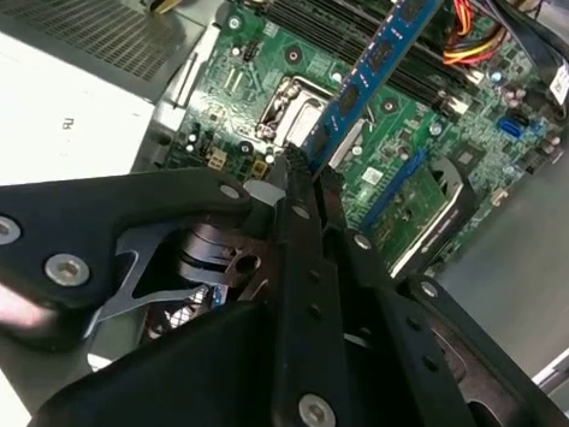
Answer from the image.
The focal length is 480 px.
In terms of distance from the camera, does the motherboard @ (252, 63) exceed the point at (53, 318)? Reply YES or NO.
YES
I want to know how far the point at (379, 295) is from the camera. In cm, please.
about 10.1 centimeters
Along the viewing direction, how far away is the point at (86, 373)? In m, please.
about 0.070 meters
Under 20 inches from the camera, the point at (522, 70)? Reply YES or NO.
YES
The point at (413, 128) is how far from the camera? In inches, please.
about 13.4 inches
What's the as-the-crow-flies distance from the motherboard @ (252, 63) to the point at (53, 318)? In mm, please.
about 277 millimeters
